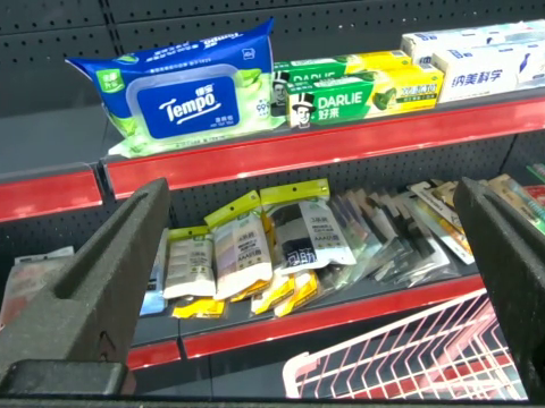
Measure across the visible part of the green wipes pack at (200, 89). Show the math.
True size: about 16.1 cm
Opposite edges: (105, 107), (270, 76)
Apparent size = sqrt((270 - 105)^2 + (107 - 76)^2) = 168 px
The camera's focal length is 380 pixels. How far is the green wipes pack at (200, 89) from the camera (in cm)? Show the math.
Distance = focal length * true size / apparent size = 380 * 16.1 / 168 = 36.4 cm
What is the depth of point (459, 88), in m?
0.45
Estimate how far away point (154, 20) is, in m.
0.58
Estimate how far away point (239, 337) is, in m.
0.72
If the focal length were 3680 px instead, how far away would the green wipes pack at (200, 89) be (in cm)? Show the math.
Distance = focal length * true size / apparent size = 3680 * 16.1 / 168 = 352.7 cm
